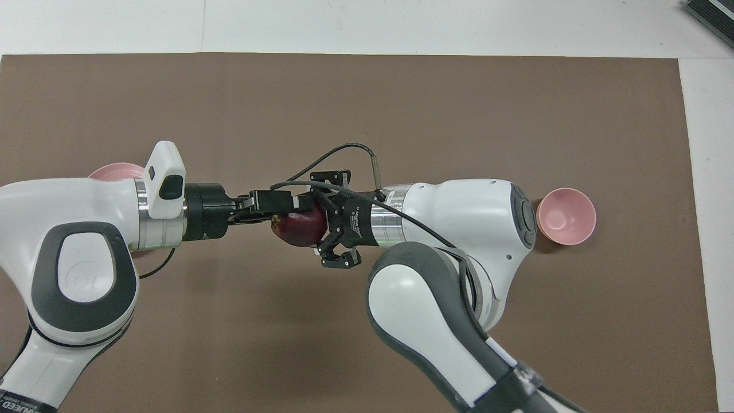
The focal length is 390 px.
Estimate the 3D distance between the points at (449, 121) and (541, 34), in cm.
31.5
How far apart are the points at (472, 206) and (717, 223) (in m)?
0.828
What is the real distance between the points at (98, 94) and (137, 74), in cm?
10.1
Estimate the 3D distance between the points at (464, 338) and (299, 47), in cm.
81.6
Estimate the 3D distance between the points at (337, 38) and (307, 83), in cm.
13.4
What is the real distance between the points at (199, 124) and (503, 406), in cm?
84.0
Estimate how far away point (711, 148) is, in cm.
90.3
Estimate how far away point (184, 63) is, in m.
0.927
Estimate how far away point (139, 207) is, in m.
0.445
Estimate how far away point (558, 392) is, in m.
0.828
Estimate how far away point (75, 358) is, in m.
0.453
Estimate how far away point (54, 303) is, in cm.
36.6
